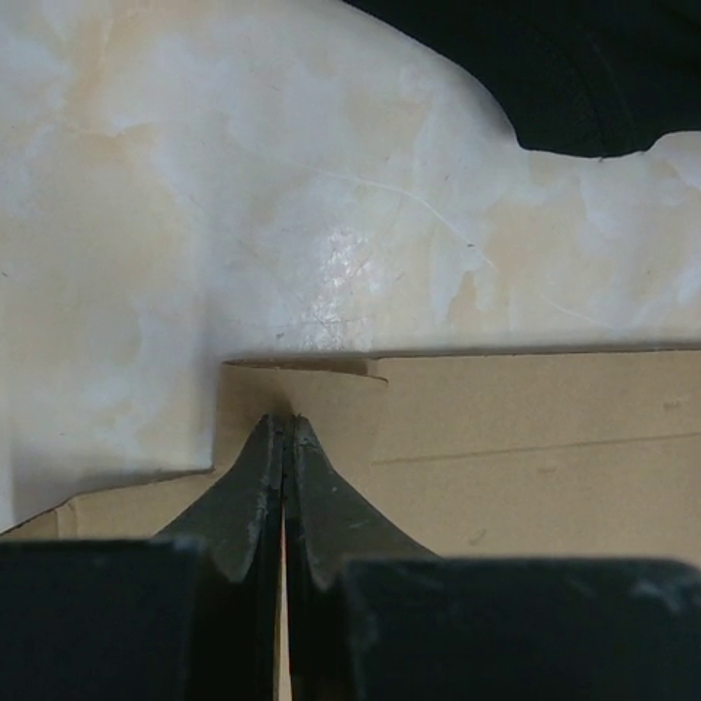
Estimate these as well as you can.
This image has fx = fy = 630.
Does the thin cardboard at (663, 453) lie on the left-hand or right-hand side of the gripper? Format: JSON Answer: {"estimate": "right"}
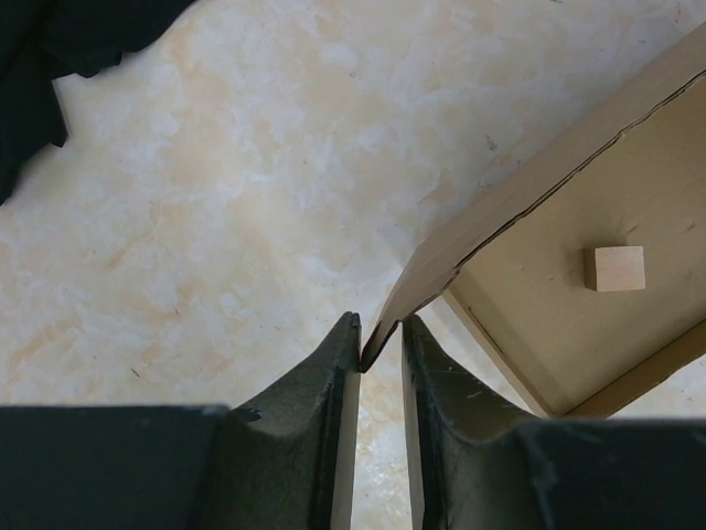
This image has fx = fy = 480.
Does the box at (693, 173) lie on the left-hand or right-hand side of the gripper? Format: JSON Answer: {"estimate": "right"}
